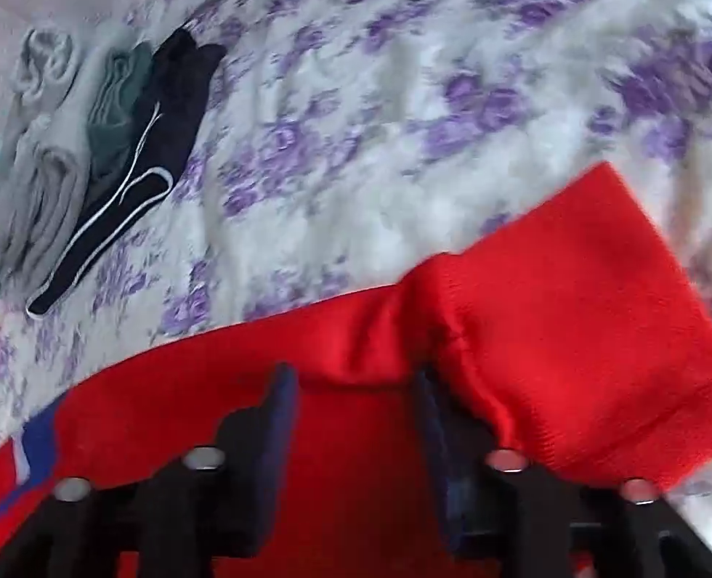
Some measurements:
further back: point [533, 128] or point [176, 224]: point [176, 224]
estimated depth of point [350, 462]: 11.3 cm
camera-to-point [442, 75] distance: 16.4 cm
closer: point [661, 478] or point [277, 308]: point [661, 478]
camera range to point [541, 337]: 9.4 cm
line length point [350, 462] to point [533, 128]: 11.4 cm
